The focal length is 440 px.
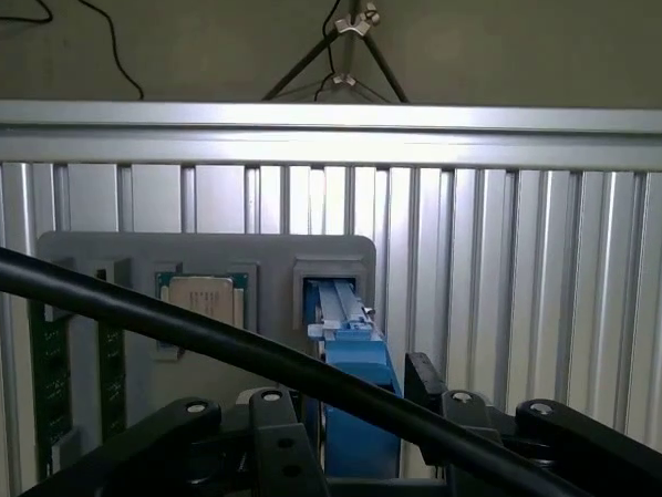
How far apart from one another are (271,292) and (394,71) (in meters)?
1.004

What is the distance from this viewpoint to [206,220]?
0.267m

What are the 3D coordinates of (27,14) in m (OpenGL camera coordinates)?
(-0.751, 0.578, -1.059)

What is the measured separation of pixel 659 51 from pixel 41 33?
1570 millimetres

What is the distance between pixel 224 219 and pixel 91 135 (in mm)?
96

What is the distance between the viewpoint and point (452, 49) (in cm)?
112.3

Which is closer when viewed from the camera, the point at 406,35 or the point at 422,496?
the point at 422,496

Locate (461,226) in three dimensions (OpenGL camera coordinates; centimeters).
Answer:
(8.1, 1.4, -27.3)

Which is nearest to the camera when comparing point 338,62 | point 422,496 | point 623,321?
point 422,496

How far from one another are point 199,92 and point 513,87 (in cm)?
80.0

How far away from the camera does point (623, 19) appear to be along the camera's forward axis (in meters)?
1.134

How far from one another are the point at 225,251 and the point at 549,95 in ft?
3.758

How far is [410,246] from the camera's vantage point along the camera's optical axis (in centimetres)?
27.3

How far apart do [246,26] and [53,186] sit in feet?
3.199

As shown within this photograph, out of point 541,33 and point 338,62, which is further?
point 541,33

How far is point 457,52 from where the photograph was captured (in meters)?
1.124

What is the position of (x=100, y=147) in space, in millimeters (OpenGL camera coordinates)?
(-141, 62, -263)

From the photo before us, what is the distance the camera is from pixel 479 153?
0.885 ft

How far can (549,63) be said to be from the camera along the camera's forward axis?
3.709 ft

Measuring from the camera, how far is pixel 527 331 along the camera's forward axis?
27.9 centimetres

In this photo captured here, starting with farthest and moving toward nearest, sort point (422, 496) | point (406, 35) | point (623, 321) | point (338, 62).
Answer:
point (406, 35) → point (338, 62) → point (623, 321) → point (422, 496)

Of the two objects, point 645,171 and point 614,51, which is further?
point 614,51

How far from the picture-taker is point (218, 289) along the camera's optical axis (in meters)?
0.250
